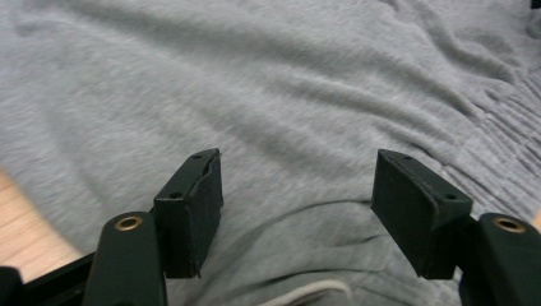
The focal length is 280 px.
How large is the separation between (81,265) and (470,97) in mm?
211

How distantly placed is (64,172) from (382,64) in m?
0.18

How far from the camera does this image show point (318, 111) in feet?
0.49

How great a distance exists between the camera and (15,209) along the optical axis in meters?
0.11

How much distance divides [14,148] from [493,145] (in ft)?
0.78

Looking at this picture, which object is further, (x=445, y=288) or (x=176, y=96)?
(x=176, y=96)

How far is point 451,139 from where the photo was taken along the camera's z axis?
15.0cm

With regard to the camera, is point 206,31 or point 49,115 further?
point 206,31

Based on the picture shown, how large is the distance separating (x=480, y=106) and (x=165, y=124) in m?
0.18

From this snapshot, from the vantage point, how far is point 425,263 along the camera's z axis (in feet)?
0.23

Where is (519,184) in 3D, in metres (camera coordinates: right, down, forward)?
(0.126, 0.016, 0.139)

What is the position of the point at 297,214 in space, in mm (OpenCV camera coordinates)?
(10, 23, 105)

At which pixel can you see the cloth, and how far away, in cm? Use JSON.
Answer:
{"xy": [287, 96], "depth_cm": 15.2}

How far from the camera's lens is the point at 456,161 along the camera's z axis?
137 mm

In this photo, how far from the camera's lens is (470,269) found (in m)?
0.06

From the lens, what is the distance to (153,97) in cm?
13.5

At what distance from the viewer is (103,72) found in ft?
0.45

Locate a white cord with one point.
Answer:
(306, 292)

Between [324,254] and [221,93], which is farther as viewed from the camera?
[221,93]
